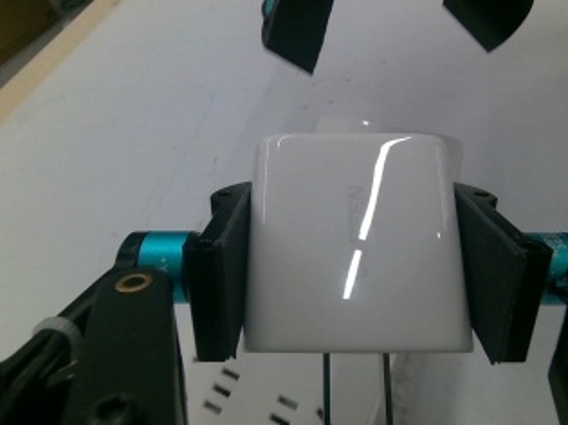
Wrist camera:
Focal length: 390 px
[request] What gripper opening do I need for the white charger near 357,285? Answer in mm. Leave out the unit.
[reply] 41
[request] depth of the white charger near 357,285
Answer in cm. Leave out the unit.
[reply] 7.3
